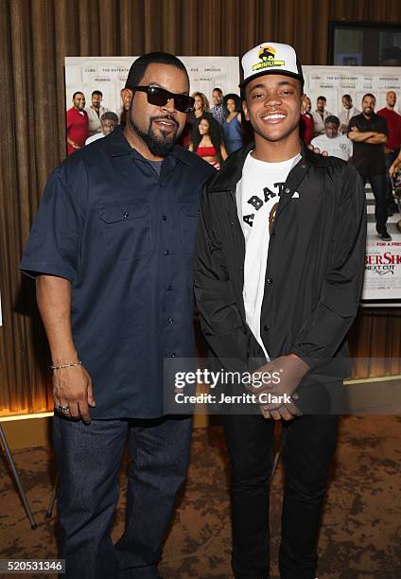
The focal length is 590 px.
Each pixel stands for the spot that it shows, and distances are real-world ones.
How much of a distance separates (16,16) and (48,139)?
2.06 feet

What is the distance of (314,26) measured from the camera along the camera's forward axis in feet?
11.7

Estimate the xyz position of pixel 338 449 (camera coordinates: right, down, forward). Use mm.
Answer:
(813, 947, 3484)

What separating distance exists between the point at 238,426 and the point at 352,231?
0.76 metres

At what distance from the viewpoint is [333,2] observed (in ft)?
11.7

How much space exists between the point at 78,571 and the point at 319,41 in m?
3.12

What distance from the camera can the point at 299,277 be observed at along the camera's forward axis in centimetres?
194

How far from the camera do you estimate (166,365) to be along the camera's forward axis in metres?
2.07

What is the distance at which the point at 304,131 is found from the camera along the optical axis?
321 centimetres

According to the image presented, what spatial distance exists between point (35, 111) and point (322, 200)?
6.35 feet

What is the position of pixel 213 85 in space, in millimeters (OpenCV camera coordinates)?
(67, -1069, 3096)

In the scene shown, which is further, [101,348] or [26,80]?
[26,80]

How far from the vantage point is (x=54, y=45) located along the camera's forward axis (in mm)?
3162

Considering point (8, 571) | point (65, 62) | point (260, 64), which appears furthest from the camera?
point (65, 62)

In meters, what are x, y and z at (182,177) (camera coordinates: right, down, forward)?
(-0.07, -0.40, 2.11)

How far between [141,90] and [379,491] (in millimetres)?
2297

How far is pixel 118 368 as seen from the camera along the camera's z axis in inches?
79.5

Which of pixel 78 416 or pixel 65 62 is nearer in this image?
pixel 78 416

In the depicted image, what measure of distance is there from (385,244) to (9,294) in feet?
7.05

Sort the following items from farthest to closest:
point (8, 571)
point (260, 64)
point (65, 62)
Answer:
point (65, 62) → point (8, 571) → point (260, 64)

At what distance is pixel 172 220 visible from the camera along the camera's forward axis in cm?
203

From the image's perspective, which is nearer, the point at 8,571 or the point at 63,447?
the point at 63,447

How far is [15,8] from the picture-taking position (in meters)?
3.03
